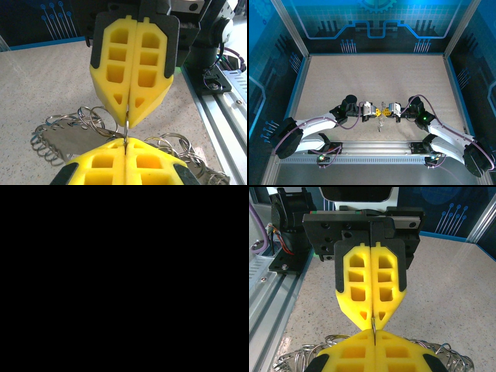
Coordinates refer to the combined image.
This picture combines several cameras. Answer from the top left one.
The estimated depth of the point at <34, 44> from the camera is 674 millimetres.
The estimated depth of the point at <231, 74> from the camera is 341 millimetres.
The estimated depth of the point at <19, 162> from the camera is 263 millimetres.
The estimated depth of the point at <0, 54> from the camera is 631 millimetres.
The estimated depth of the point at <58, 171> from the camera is 242 millimetres.
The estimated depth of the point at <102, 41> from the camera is 91 millimetres.
